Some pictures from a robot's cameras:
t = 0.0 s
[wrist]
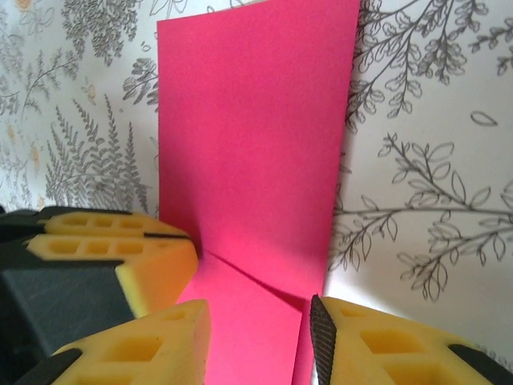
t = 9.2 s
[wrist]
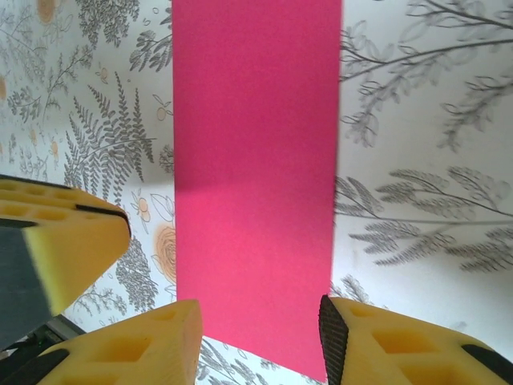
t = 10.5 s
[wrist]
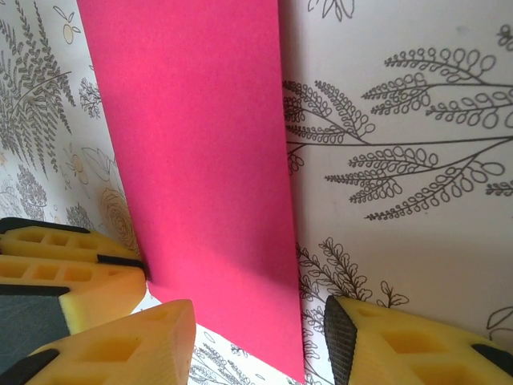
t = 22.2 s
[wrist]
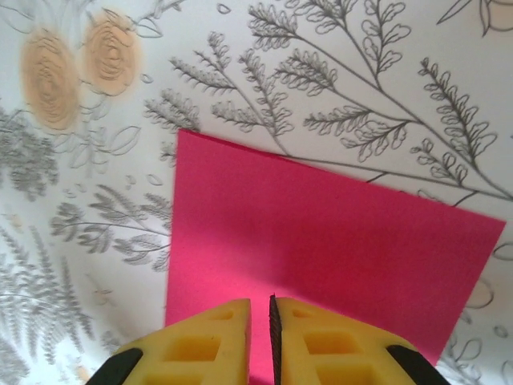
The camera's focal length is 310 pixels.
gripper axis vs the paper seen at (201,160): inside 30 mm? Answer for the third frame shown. No.
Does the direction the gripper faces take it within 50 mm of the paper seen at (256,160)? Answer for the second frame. Yes.
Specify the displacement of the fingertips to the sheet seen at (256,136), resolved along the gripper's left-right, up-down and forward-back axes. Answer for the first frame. Head 2 mm left, 41 mm up and 44 mm forward.
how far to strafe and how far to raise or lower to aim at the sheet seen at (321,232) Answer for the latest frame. 17 mm right and 22 mm up to line up with the sheet seen at (321,232).
